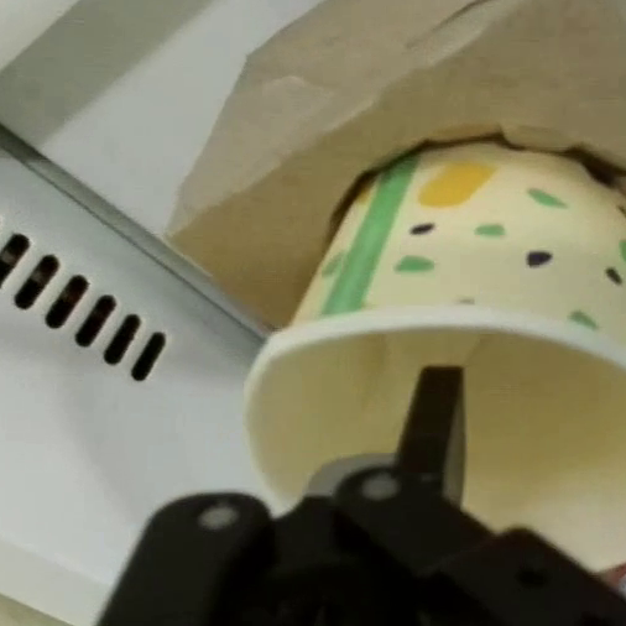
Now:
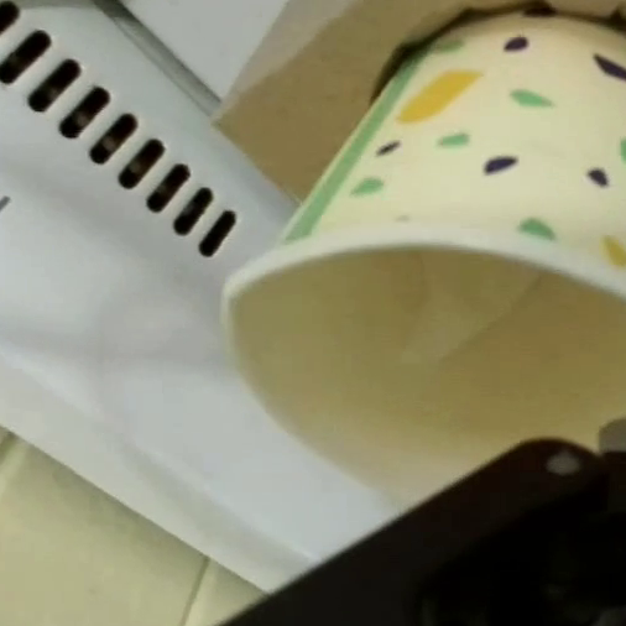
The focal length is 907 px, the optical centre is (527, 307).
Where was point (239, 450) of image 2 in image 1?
hidden
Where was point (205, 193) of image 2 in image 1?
[133, 320]
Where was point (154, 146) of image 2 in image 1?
[77, 282]
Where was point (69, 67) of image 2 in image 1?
out of view
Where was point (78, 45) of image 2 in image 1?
out of view
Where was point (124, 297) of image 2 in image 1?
[62, 435]
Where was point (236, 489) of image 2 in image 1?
hidden
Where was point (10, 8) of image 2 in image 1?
out of view
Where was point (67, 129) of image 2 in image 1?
out of view
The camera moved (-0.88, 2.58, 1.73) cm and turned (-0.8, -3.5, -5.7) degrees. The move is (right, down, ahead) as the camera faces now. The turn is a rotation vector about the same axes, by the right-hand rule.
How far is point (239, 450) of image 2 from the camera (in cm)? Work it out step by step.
In image 1: hidden, so can't triangulate
Estimated depth ≈ 30.4 cm
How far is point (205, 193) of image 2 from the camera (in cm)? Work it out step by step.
In image 1: (133, 320)
Lens distortion: small
Corrected for the turn = (133, 320) rotated by (0.8, 3.5, 5.7) degrees = (198, 272)
Parallax in y = 272 - 193 = 79 px
Pixels from centre = 272 - 307 = -35 px
Depth = (focal length · move down - pixels from centre · move ahead) / parallax = (907 · 2.58 - (-35) · 1.73) / 79 = (2340.06 - (-60.55)) / 79 = 2400.61 / 79 = 30.4 cm
